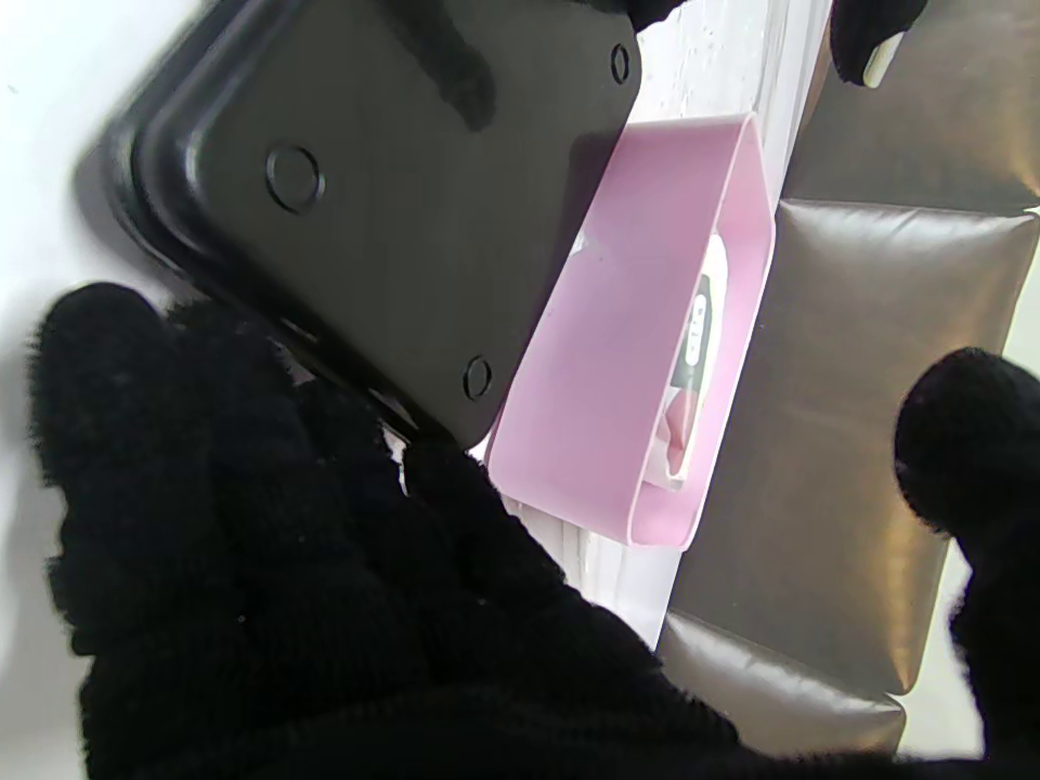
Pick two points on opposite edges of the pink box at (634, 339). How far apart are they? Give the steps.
True size ≈ 15.3 cm
Edge pixels: (582, 526), (697, 121)
Apparent size = √((697 − 582)² + (526 − 121)²) = 421 px
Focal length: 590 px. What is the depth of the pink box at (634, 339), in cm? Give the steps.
Distance = focal length × true size / apparent size = 590 × 15.3 / 421 = 21.4 cm
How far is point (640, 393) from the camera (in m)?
0.201
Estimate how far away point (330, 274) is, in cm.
9.8
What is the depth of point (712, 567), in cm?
51.1
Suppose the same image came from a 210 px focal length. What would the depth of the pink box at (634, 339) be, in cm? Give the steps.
Distance = focal length × true size / apparent size = 210 × 15.3 / 421 = 7.6 cm
